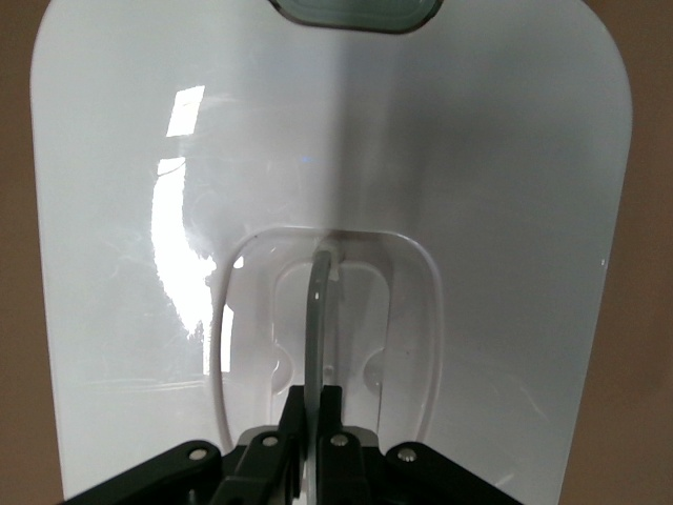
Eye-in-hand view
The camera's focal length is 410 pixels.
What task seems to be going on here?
Gripping a thin upright piece
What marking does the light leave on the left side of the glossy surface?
It leaves bright white patches of glare with uneven edges.
If I drew a straight line from the point @ (319, 305) to the surface at (284, 437), how long would it be in millimetres? Use a full sentence.
The point @ (319, 305) and the surface at (284, 437) are 67 millimeters apart.
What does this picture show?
A black gripper reaches over a glossy whitish plastic surface with rounded corners and a recessed panel, set against a brown background.
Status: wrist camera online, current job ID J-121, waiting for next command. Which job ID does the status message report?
The status message reports job ID J-121.
